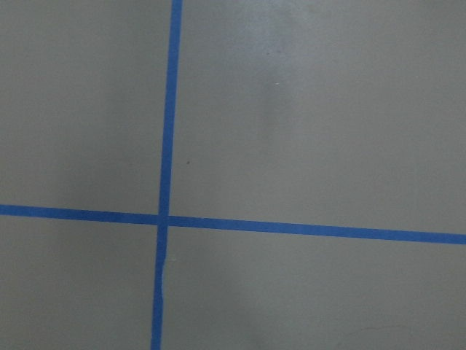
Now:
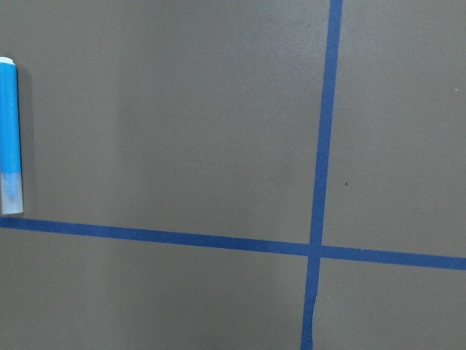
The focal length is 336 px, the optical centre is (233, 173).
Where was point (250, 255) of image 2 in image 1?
[107, 226]
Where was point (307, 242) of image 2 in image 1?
[156, 213]
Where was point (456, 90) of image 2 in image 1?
[276, 83]
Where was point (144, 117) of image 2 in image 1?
[9, 105]
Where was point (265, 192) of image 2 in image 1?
[119, 171]
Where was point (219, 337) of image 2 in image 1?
[82, 299]
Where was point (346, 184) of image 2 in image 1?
[188, 162]
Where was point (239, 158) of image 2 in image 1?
[96, 142]
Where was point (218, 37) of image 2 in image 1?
[74, 35]
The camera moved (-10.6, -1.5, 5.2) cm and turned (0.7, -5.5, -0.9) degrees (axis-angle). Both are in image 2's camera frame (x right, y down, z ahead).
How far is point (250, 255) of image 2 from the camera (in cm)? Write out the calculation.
Same point in image 1: (107, 226)
Lens distortion: small
Without the rotation = (107, 226) rotated by (-0.7, 5.5, 0.9) degrees = (142, 227)
Disparity in x = 142 - 250 = -108 px
Pixels from centre = 142 - 233 = -91 px
Depth = (focal length × move right - pixels from centre × move ahead) / disparity = (336 × (-10.6) - (-91) × 5.2) / (-108) = (-3561.6 - (-473.2)) / (-108) = -3088.4 / (-108) = 28.6 cm
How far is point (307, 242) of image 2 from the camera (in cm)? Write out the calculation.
Same point in image 1: (156, 213)
Lens distortion: small
Without the rotation = (156, 213) rotated by (-0.7, 5.5, 0.9) degrees = (189, 216)
Disparity in x = 189 - 307 = -118 px
Pixels from centre = 189 - 233 = -44 px
Depth = (focal length × move right - pixels from centre × move ahead) / disparity = (336 × (-10.6) - (-44) × 5.2) / (-118) = (-3561.6 - (-228.8)) / (-118) = -3332.8 / (-118) = 28.2 cm
